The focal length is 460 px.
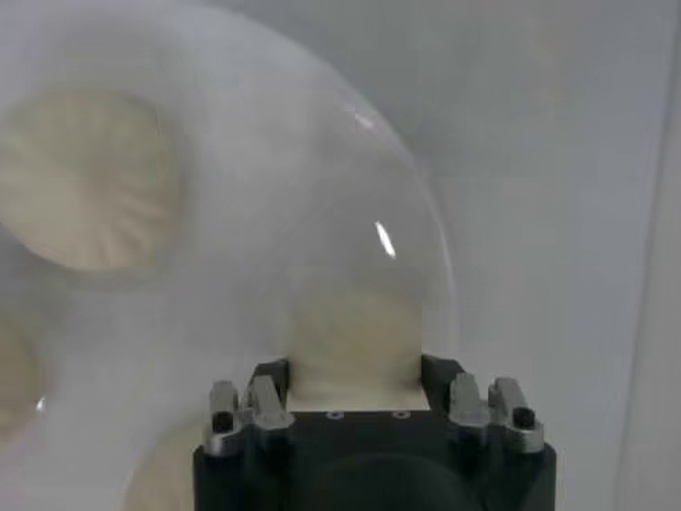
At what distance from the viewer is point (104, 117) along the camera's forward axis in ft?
0.658

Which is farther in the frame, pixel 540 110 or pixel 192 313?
pixel 540 110

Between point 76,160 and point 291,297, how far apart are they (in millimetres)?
123

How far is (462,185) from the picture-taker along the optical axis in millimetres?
296

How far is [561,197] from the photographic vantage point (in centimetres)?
32.3

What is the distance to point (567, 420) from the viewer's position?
1.088 feet

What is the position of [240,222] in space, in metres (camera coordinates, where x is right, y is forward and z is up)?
(-0.053, 0.245, 0.017)

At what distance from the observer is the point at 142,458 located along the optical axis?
23.0cm

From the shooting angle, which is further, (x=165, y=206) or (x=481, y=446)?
(x=165, y=206)

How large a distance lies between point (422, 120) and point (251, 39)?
11.4 centimetres

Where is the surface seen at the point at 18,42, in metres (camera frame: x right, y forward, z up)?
(-0.137, 0.193, 0.091)

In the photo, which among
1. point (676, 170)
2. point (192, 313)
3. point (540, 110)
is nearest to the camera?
point (192, 313)

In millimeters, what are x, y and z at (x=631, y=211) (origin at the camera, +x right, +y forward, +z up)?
(221, 347, 33)

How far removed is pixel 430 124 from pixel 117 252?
0.194 meters

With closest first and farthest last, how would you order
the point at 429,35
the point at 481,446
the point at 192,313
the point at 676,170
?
the point at 481,446, the point at 192,313, the point at 429,35, the point at 676,170

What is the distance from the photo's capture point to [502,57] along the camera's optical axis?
0.304 meters

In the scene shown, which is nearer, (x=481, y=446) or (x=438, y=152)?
(x=481, y=446)

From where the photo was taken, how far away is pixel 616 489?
0.350m

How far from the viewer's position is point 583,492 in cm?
33.9

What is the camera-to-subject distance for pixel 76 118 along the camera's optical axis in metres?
0.196

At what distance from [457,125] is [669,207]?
20.1cm

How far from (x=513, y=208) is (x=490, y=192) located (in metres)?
0.022

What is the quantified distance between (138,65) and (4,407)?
0.165 m
